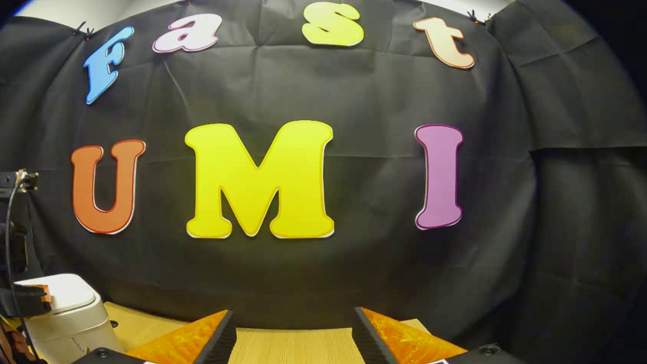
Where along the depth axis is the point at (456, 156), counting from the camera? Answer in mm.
Roughly 617 mm.

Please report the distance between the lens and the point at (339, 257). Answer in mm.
Close to 577 mm.

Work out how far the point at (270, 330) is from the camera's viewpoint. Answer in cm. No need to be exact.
Approximately 60 cm.

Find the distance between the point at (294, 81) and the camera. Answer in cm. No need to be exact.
60 cm or so.

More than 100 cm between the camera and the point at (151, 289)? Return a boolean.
false

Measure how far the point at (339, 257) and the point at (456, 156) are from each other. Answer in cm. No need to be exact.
Close to 45 cm.

